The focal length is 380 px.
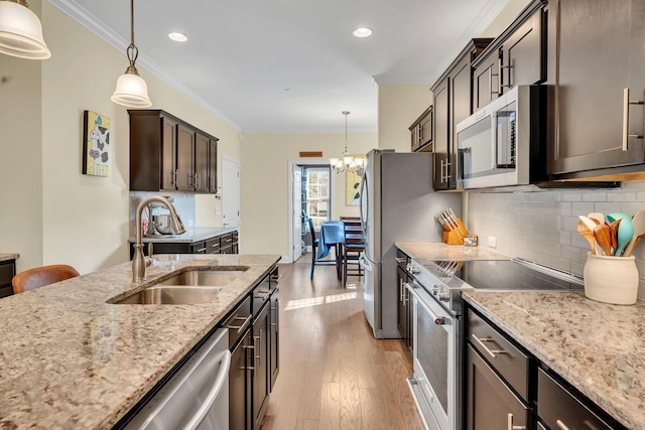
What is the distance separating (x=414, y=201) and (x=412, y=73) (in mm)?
1875

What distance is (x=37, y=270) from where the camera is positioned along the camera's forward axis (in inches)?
75.7

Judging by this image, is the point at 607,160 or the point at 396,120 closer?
the point at 607,160

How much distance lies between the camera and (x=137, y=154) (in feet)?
12.4

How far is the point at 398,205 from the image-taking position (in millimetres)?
3373

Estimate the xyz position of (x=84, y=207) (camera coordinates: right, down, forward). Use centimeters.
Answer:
(-195, -6, 309)

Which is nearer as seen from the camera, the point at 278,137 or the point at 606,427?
the point at 606,427

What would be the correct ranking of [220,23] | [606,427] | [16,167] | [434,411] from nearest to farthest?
[606,427] < [434,411] < [16,167] < [220,23]

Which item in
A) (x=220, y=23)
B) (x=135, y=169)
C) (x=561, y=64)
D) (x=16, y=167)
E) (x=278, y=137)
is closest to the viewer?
(x=561, y=64)

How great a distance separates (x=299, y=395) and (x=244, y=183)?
221 inches

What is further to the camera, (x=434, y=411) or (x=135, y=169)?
(x=135, y=169)

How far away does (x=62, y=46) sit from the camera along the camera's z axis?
283 cm

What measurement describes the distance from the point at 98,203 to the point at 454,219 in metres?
3.12

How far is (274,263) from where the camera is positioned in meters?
2.31

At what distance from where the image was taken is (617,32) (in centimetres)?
116

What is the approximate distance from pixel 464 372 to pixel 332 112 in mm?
5215

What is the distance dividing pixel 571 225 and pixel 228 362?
1729mm

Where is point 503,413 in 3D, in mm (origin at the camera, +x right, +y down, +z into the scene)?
(603, 662, 1259)

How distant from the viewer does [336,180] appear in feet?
25.2

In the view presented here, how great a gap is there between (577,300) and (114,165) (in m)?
3.66

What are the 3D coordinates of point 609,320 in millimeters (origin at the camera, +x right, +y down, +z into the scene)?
(913, 337, 1202)

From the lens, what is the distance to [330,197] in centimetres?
780

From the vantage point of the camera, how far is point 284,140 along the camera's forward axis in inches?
300
